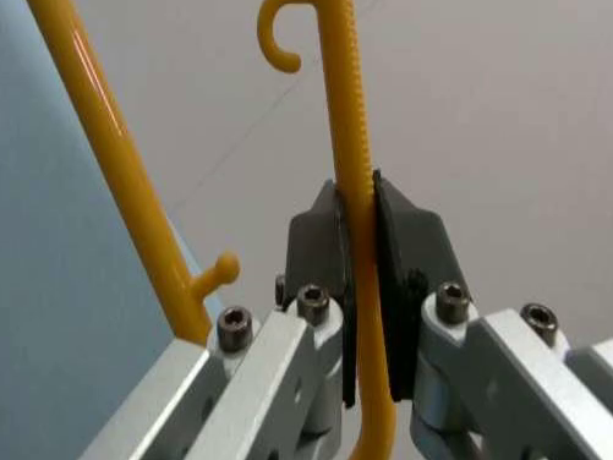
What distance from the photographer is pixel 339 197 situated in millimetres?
130

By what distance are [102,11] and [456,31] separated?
599 millimetres

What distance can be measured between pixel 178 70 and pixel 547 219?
2.104 feet

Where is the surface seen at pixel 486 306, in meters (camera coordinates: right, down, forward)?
(0.289, 0.092, 0.628)

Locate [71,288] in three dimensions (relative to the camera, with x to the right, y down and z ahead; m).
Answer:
(-0.292, 0.054, 0.502)

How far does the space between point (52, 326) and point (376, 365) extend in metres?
0.494

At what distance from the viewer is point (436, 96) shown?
672 millimetres

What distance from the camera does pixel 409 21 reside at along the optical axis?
2.257ft

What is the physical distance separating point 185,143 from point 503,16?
22.75 inches

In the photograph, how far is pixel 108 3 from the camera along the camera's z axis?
0.638 metres

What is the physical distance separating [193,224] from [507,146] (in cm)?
53.2

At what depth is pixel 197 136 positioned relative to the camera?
2.081 feet

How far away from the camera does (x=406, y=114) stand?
0.665 metres

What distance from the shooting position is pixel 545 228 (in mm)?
651

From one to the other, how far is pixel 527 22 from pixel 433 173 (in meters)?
0.280

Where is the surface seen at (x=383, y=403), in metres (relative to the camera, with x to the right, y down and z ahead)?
(0.027, 0.045, 0.138)

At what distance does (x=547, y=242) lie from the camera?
648 millimetres

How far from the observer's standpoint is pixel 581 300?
63.9 cm
